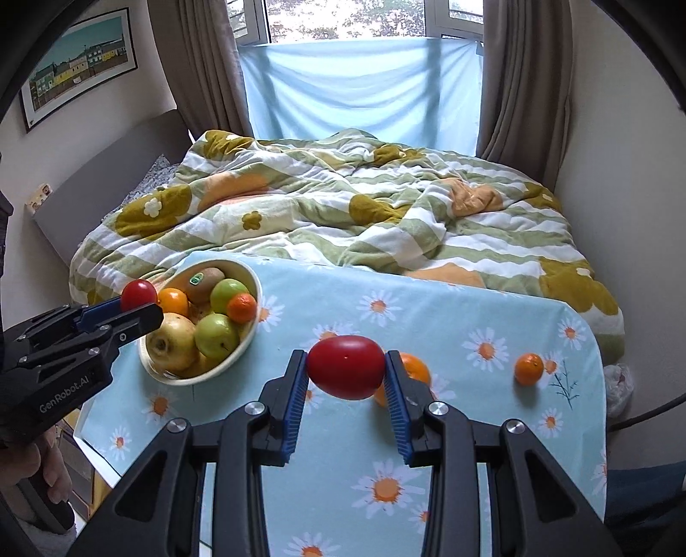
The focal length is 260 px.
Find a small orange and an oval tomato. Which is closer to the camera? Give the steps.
Small orange: pixel (530, 368), depth ≈ 22.5 cm
Oval tomato: pixel (346, 366), depth ≈ 10.5 cm
Compare the depths: 10.5 < 22.5
Closer: oval tomato
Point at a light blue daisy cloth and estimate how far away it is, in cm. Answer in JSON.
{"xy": [346, 495], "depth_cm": 19.4}
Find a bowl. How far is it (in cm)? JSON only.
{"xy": [234, 269], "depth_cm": 35.5}
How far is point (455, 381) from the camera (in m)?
0.258
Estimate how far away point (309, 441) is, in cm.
23.2
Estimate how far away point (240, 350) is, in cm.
26.5
